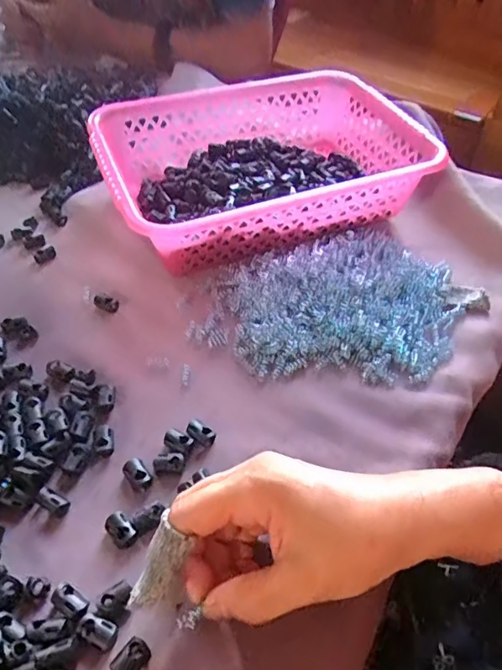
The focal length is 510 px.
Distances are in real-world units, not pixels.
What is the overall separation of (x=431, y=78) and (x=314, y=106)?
856mm

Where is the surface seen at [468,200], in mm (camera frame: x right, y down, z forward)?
(218, -135, 511)

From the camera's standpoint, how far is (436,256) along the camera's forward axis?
20.32 inches

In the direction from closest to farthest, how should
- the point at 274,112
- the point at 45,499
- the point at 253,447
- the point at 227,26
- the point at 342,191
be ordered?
the point at 45,499 < the point at 253,447 < the point at 342,191 < the point at 274,112 < the point at 227,26

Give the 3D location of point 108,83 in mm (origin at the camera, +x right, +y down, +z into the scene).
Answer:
(-191, -338, 689)

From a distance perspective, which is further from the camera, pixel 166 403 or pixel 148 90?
pixel 148 90

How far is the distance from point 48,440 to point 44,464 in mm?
20

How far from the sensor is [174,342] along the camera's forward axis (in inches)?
16.22

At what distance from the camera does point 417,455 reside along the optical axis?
0.345 meters

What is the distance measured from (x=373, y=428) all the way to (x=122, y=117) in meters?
0.401

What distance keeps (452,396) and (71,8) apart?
2.588 ft

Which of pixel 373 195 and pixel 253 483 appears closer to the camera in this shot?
pixel 253 483

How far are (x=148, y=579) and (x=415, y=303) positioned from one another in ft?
1.008

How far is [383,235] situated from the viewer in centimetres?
51.0

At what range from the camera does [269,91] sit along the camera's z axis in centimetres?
57.6

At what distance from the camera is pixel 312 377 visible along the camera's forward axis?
392mm

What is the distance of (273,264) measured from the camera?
1.513ft

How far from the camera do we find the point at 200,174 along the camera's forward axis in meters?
0.527

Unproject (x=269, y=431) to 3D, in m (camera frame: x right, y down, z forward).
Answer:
(0.013, 0.067, 0.355)

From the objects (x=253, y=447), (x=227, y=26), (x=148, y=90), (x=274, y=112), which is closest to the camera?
(x=253, y=447)

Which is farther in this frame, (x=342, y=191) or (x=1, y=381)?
(x=342, y=191)

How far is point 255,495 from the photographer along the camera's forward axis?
0.793 feet

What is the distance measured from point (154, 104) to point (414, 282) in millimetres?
323
